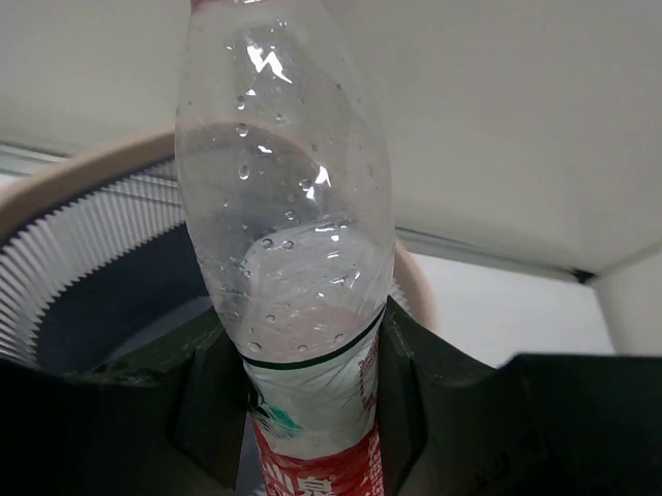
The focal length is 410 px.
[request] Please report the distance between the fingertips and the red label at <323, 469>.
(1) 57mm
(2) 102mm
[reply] (1) 57mm
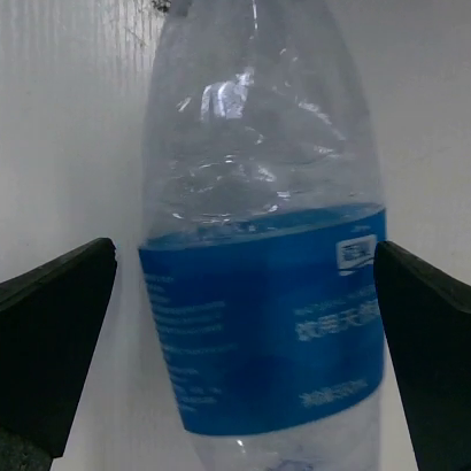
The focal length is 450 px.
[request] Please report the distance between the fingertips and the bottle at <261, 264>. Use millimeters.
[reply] 11mm
